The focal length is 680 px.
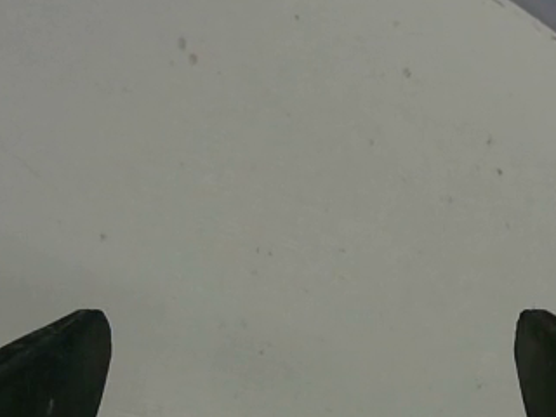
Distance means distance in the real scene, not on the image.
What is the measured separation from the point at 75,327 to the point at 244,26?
32.2 cm

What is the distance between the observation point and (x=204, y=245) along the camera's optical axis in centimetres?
35.7

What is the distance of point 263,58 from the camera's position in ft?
1.393

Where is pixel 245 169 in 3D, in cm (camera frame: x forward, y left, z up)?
(38.7, 1.7, 2.2)

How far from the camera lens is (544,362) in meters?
0.125

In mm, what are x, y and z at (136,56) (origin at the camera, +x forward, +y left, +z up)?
(381, 76, 82)

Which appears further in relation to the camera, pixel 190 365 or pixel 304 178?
pixel 304 178

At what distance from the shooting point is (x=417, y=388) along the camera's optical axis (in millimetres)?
389

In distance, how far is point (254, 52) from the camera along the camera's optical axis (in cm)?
42.3

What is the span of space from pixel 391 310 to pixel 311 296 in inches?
2.20

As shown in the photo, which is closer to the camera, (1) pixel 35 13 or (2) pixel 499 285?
(1) pixel 35 13

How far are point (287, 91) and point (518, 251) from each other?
0.670 ft

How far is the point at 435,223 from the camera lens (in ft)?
1.459

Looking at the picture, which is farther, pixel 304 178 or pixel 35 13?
pixel 304 178

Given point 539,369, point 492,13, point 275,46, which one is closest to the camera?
point 539,369

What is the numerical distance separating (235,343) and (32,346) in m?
0.229

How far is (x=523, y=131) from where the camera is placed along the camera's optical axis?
53.4 centimetres

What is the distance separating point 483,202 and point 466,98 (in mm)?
87

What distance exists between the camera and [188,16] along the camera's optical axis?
410 mm

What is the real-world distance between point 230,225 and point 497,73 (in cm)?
29.4

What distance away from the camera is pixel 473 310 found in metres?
0.434

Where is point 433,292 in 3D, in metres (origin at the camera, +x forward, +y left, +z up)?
(0.422, -0.099, -0.054)

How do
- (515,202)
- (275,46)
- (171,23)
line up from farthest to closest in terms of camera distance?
(515,202) → (275,46) → (171,23)
